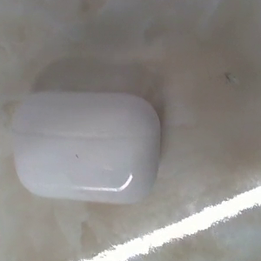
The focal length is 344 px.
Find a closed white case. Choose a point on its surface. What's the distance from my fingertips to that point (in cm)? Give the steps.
Where the fingertips would meet: pixel (144, 226), depth ≈ 9.3 cm
Closed white case: pixel (86, 145), depth ≈ 13.6 cm
Ahead = object depth − fingertip depth = 13.6 − 9.3 = 4.3 cm
Right of the fingertips ≈ -2.3 cm
Down from the fingertips ≈ -1.6 cm
Total distance = √(ahead² + right² + down²) = √(4.3² + (-2.3)² + (-1.6)²) = 5.1 cm
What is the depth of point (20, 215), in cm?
16.1
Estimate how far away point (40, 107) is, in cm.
14.9
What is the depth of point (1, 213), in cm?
16.2
